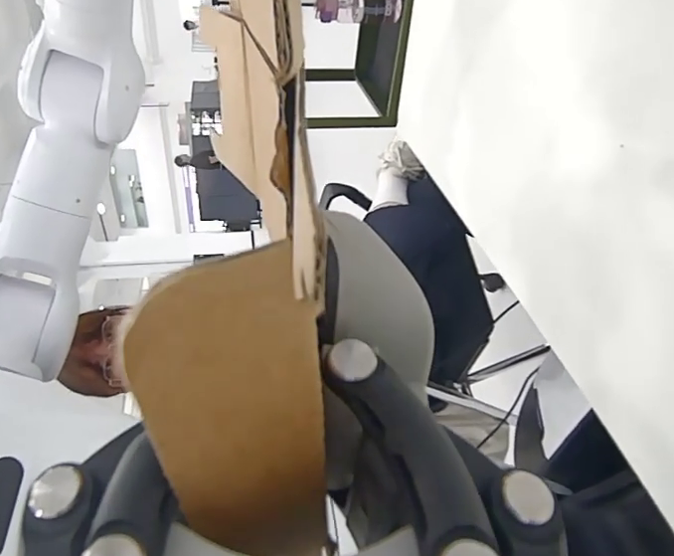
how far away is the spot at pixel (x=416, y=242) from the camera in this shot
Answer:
776 millimetres.
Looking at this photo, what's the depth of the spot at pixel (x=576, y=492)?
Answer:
792 millimetres.
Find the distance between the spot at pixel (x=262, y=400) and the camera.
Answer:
72 millimetres.
